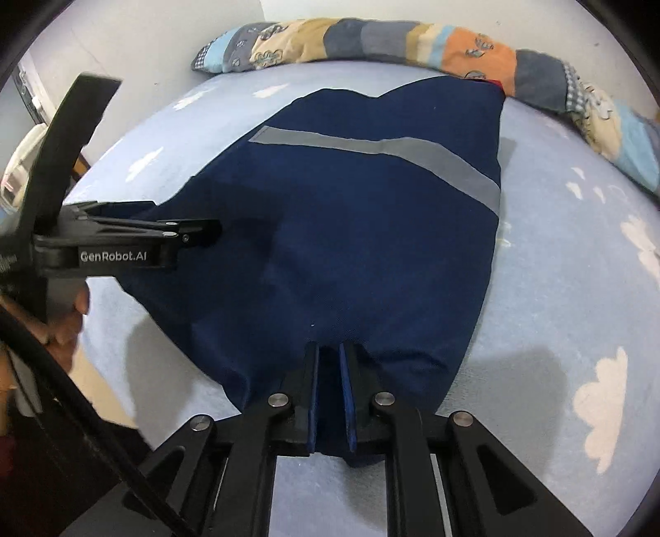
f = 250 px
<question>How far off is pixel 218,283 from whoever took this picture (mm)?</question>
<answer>About 155 mm.</answer>
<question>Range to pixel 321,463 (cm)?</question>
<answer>About 12.3 cm.</answer>
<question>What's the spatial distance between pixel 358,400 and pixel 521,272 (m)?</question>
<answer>About 0.164 m.</answer>
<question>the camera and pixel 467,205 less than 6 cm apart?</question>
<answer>No.</answer>
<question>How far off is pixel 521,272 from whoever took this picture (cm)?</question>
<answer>About 15.3 cm.</answer>
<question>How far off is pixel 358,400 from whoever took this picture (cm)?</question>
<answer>About 7.9 cm.</answer>
